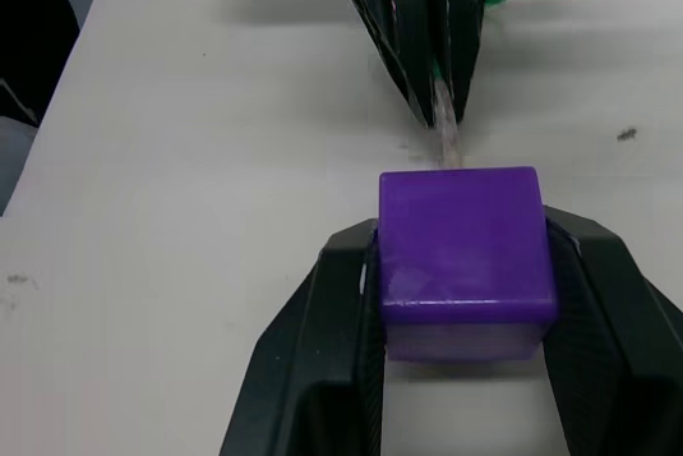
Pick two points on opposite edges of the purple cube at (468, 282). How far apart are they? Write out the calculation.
Physical size: about 3.5 cm
Edge pixels: (463, 168), (472, 360)
Size in the image = sqrt((472 - 463)^2 + (360 - 168)^2) = 192 px
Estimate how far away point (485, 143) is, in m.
0.12
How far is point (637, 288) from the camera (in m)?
0.07
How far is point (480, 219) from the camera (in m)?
0.09
